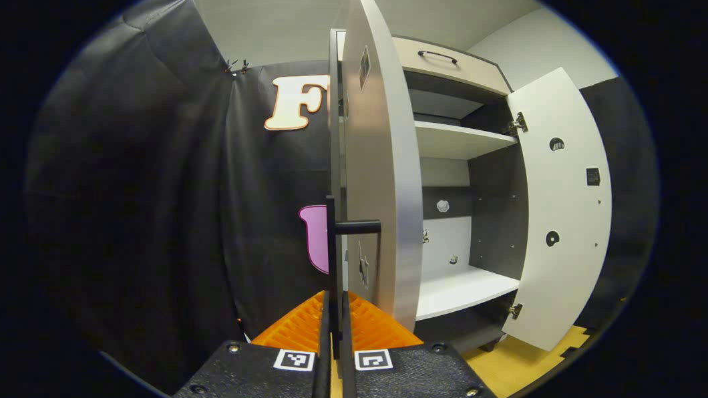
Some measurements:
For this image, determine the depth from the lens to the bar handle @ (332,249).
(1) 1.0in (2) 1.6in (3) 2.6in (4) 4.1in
4
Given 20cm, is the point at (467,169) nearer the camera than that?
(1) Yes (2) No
2
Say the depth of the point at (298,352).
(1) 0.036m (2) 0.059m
2
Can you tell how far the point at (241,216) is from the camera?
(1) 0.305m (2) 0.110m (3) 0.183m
1
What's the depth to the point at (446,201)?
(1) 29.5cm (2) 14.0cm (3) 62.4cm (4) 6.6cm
1
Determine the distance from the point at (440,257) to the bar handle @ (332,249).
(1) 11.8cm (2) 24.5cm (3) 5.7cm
2
